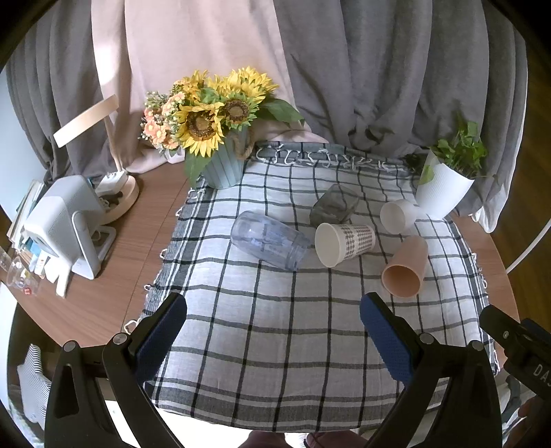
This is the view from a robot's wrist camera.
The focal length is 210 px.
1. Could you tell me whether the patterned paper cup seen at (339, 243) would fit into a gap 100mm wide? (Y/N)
Y.
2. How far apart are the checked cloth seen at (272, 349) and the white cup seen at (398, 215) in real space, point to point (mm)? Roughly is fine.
344mm.
